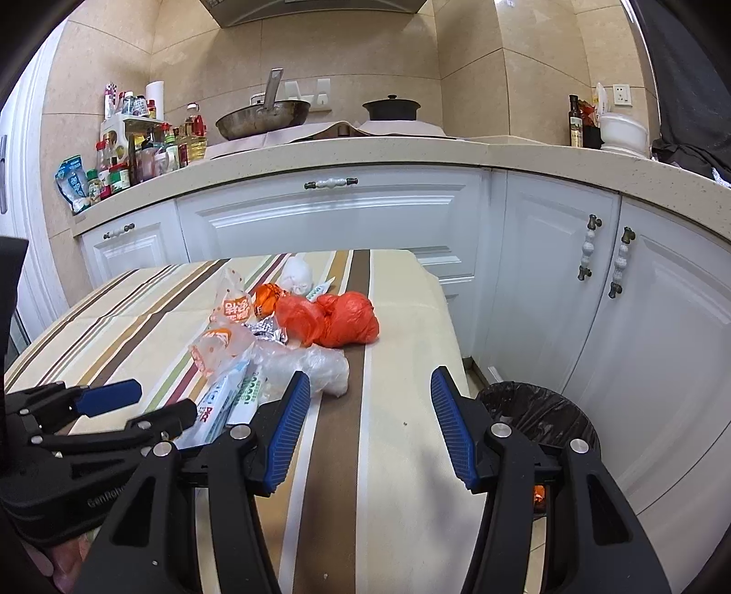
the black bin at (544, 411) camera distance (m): 0.45
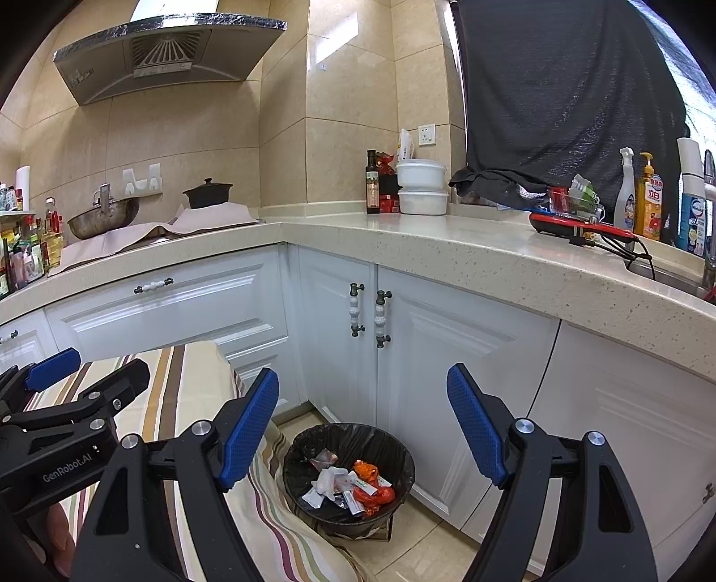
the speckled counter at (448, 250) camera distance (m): 0.35
